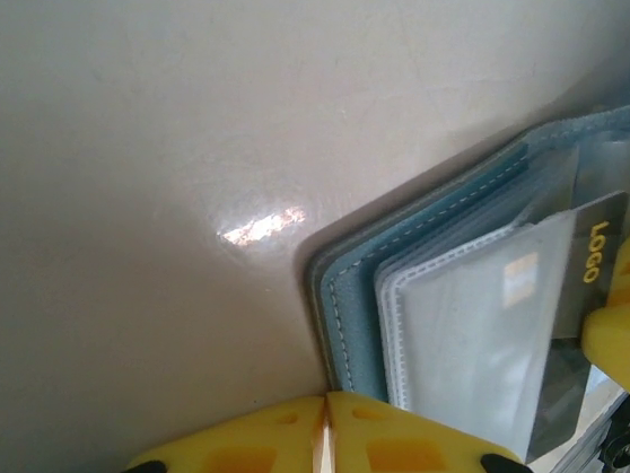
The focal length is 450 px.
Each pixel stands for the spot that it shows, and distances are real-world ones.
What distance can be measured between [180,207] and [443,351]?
60 mm

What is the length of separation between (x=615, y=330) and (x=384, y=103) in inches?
2.97

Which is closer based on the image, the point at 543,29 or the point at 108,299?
the point at 108,299

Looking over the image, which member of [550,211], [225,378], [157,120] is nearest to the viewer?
[157,120]

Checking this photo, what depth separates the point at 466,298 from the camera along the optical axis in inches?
3.40

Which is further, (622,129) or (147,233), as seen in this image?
(622,129)

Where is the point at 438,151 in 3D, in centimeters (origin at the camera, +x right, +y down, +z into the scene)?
(2.3, -1.6, 8.4)

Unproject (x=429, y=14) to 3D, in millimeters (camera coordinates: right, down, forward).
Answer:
(18, -35, 71)

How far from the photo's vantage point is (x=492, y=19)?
80 millimetres

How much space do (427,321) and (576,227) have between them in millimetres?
38

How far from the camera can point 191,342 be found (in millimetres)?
65

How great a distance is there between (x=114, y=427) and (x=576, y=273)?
95 millimetres

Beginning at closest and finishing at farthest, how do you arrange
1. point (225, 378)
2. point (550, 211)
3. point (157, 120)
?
point (157, 120), point (225, 378), point (550, 211)

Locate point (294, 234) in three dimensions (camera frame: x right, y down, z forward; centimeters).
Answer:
(-0.3, 0.0, 7.0)

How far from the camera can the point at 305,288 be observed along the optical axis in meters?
0.076

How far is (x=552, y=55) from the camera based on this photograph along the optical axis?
0.315ft

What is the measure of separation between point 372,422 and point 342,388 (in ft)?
0.047

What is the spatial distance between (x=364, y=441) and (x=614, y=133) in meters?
0.095

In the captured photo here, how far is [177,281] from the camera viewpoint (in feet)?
0.199

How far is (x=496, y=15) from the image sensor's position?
8.0 cm

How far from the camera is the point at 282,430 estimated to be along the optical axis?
0.072 m

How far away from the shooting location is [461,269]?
8.3cm

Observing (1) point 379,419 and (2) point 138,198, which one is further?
(1) point 379,419
